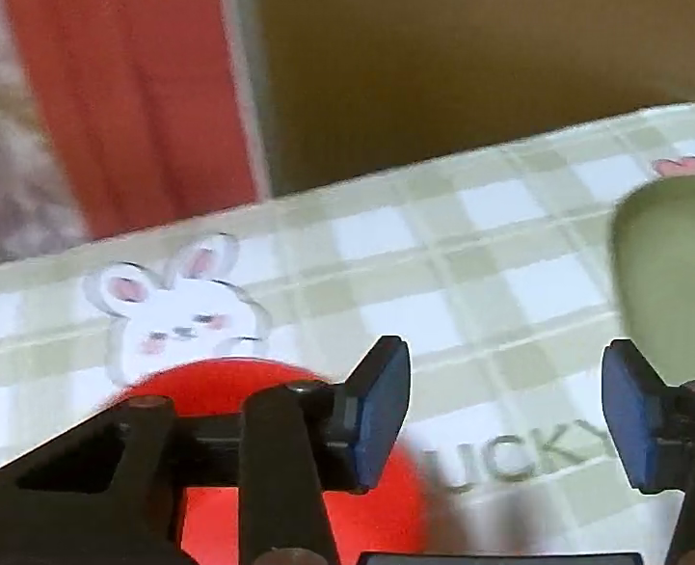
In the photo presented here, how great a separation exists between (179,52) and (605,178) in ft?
0.721

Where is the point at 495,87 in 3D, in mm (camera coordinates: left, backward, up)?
(-76, -365, 101)

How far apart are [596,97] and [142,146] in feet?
0.808

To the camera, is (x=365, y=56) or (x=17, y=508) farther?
(x=365, y=56)

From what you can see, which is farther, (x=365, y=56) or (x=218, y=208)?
(x=218, y=208)

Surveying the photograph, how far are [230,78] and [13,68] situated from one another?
0.344ft

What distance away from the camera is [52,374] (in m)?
0.283

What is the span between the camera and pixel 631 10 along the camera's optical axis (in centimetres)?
34.3

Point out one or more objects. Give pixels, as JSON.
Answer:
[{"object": "red bowl", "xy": [399, 496]}]

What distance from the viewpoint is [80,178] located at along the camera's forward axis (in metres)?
0.353

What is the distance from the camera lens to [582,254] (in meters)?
0.319

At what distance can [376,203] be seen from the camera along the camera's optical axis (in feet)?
1.153

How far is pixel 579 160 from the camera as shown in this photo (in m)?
0.369

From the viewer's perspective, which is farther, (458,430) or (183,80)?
(183,80)

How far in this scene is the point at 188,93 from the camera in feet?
1.075

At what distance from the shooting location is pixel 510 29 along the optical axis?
341 mm

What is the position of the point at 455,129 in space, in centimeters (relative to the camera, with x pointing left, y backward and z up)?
(-5.6, -38.0, 8.1)

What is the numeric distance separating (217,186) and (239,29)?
3.48 inches
